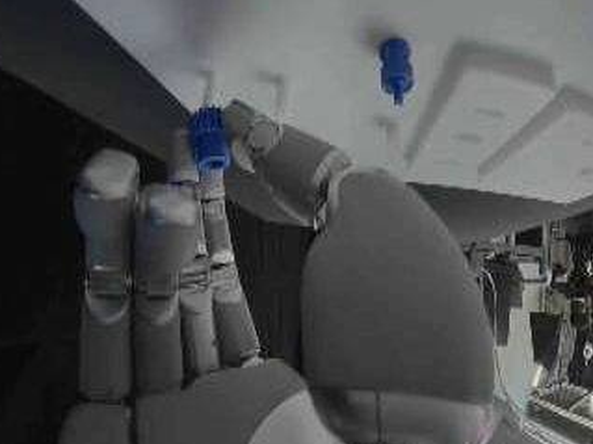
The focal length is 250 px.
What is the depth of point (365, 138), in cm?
17.0
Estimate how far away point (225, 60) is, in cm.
11.9
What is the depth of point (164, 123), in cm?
21.2
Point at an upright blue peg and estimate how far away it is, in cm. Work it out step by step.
Position in the image: (395, 64)
Opposite edges: (393, 37), (399, 104)
Size in pixels = √((399 − 393)² + (104 − 37)²) = 67 px
Actual size ≈ 2.3 cm
Distance = focal length × actual size / size in pixels = 250 × 2.3 / 67 = 8.6 cm
